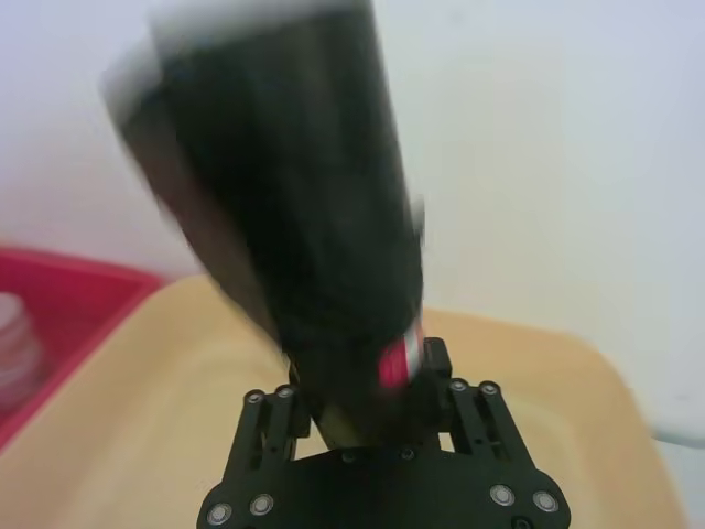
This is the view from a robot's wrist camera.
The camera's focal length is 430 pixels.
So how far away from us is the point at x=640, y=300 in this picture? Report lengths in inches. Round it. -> The estimated depth of the point at x=640, y=300 from the camera is 12 inches.
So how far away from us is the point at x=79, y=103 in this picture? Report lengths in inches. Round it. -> The estimated depth of the point at x=79, y=103 from the camera is 12 inches.
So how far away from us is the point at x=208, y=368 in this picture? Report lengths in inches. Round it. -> The estimated depth of the point at x=208, y=368 from the camera is 14 inches.
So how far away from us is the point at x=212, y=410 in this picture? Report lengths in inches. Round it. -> The estimated depth of the point at x=212, y=410 from the camera is 13 inches.
